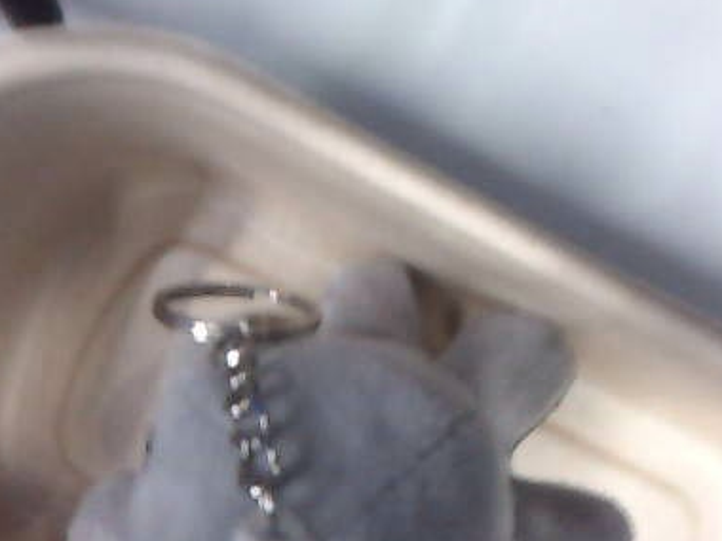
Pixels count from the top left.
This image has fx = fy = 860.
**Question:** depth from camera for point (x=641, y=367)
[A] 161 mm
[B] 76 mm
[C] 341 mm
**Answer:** A

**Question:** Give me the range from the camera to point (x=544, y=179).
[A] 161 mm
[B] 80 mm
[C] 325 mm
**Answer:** A

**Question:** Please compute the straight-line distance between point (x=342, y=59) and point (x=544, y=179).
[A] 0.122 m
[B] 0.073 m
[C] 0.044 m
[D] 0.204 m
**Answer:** C

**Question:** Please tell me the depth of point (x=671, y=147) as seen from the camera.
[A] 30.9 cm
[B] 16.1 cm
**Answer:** B

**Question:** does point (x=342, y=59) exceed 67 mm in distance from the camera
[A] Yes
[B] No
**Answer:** A

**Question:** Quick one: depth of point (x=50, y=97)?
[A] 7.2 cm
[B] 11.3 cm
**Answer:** B

